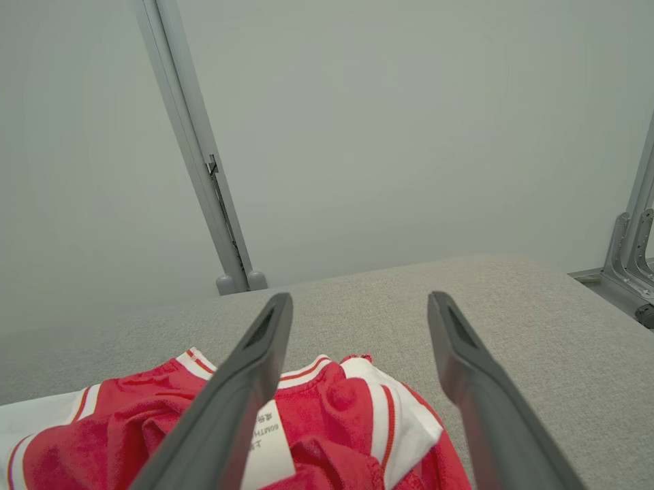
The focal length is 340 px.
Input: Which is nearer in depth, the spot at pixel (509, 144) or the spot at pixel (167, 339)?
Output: The spot at pixel (167, 339)
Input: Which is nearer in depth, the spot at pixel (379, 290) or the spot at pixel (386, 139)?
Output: The spot at pixel (379, 290)
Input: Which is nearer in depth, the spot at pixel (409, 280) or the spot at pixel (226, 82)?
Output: The spot at pixel (409, 280)
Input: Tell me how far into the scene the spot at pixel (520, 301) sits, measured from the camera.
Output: Roughly 346 mm
